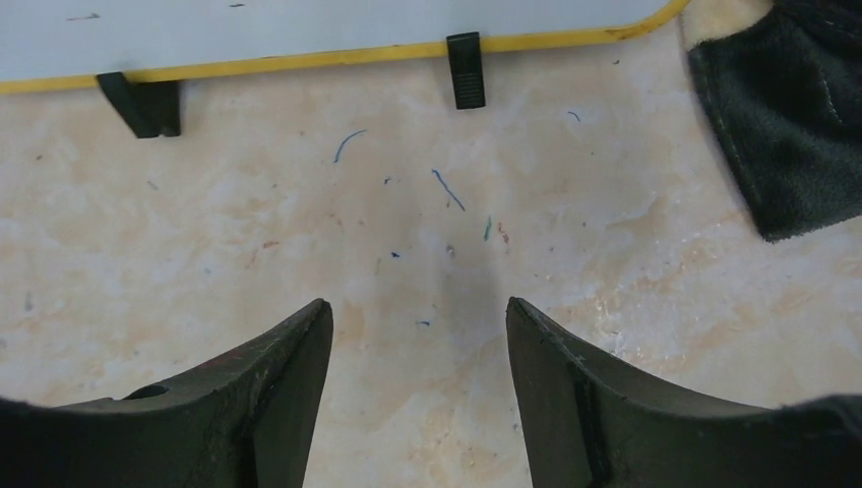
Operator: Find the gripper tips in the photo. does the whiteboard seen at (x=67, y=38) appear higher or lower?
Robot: higher
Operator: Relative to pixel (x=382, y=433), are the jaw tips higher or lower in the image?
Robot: higher
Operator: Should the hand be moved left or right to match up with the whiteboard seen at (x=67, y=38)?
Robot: left
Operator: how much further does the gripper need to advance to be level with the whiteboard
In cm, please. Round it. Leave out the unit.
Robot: 11
